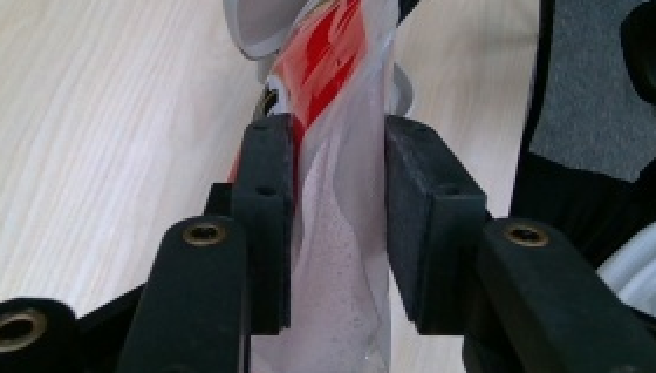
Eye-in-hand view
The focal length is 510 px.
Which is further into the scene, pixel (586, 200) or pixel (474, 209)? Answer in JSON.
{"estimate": "pixel (586, 200)"}
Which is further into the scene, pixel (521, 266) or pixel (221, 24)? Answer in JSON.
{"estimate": "pixel (221, 24)"}
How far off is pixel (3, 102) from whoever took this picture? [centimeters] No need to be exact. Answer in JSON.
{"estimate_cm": 39}
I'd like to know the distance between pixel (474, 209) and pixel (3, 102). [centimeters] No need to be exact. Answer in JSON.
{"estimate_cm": 42}
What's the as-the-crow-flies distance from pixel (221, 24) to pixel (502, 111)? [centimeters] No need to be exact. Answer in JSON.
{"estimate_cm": 24}
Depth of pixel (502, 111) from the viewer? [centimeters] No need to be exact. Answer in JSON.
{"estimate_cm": 41}
